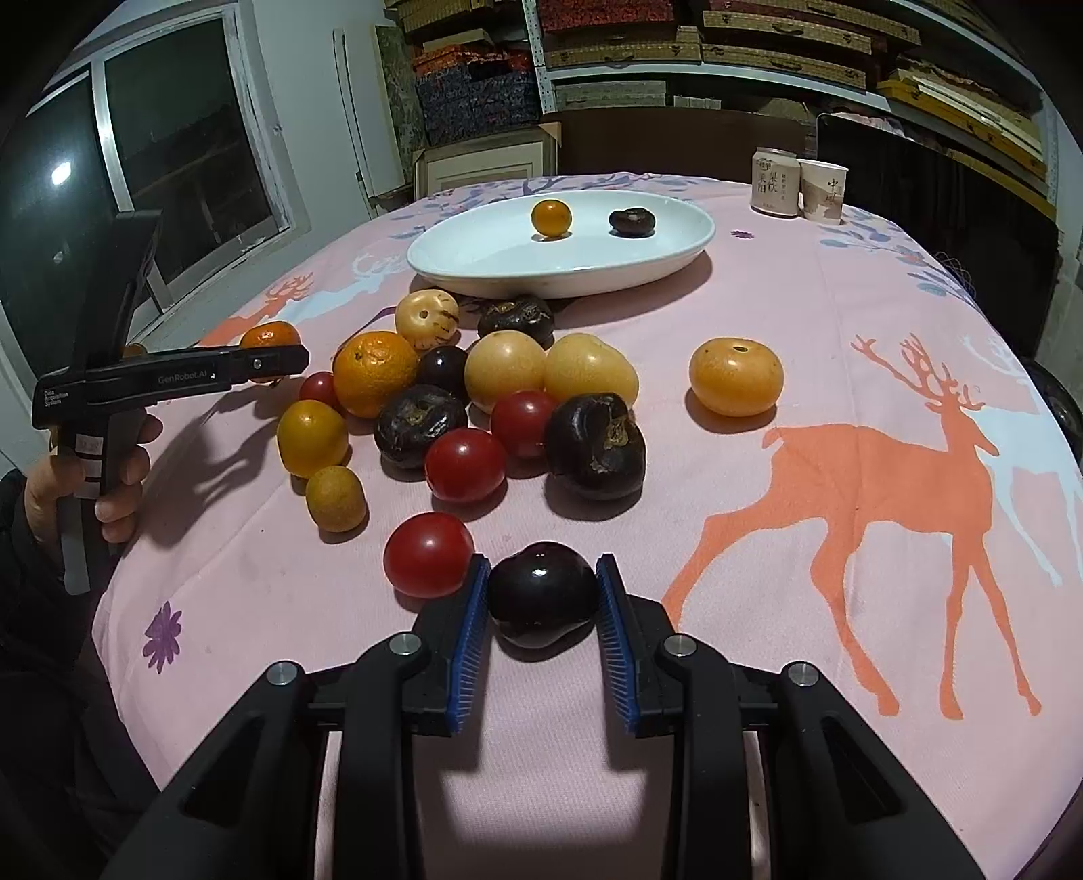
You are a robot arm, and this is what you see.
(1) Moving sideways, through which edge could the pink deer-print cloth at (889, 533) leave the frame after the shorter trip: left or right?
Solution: right
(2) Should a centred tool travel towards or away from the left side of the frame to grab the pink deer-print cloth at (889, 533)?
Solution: away from
